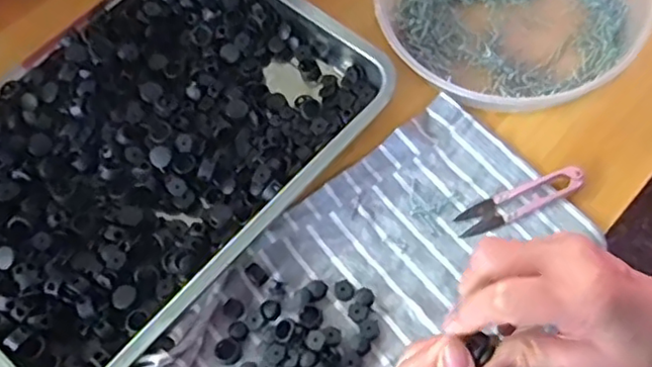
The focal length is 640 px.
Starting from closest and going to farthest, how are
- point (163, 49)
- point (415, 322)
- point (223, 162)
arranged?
1. point (415, 322)
2. point (223, 162)
3. point (163, 49)

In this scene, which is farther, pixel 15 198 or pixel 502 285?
pixel 15 198

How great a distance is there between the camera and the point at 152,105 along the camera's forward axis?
1.785 ft

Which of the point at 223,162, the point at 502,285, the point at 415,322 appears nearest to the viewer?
the point at 502,285

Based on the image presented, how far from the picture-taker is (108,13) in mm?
570

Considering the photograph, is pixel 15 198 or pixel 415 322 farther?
pixel 15 198

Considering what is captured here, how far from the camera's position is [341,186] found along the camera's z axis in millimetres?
504

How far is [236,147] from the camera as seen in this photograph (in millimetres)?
528

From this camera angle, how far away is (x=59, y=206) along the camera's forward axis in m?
0.519

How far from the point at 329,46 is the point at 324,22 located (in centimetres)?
2.3

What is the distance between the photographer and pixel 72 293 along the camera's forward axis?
479mm

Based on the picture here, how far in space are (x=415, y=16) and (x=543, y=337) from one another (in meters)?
0.328

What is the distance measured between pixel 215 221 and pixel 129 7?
21.0cm

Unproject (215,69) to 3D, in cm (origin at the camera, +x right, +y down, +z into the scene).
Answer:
(-8.9, -9.4, 56.1)

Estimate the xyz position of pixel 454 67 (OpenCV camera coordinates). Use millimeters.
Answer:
(108, -97, 533)

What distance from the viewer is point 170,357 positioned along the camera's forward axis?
0.447 m

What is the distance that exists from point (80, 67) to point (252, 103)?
0.134 m

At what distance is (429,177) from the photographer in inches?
19.45

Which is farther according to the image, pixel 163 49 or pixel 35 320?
pixel 163 49

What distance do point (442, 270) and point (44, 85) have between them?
1.136 feet

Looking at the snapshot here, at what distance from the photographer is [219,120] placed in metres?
0.534

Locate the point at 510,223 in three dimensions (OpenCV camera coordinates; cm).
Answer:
(13.9, 3.0, 46.8)

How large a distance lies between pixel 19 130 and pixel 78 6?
0.186m
